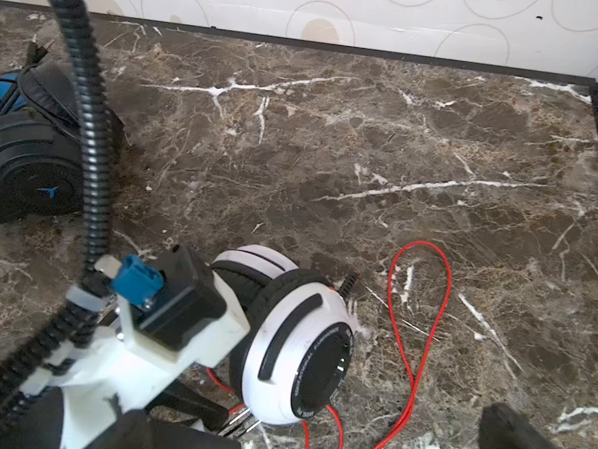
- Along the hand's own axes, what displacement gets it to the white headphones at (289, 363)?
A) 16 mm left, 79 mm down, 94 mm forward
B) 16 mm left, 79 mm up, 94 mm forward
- A)
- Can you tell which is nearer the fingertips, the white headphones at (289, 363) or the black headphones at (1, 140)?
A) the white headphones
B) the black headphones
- A)
